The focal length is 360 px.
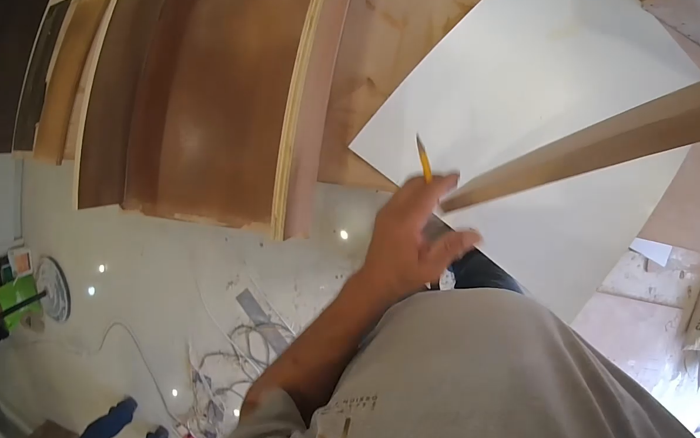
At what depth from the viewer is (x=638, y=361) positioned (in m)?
1.224

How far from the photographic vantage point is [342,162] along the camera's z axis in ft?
1.950

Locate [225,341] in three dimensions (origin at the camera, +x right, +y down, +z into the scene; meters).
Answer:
(-0.575, 0.525, 1.485)

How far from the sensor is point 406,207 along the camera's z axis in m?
0.362

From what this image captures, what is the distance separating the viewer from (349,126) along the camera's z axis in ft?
1.919

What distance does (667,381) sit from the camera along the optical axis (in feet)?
4.087

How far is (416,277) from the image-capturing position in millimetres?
348

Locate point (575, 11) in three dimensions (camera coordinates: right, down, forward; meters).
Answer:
(0.397, -0.410, 0.500)

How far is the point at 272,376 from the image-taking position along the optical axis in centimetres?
35.4

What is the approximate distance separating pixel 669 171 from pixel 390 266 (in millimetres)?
597

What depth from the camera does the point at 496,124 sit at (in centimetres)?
54.2

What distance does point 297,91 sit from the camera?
1.421 ft

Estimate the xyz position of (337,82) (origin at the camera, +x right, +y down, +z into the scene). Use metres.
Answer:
(-0.027, -0.227, 0.575)
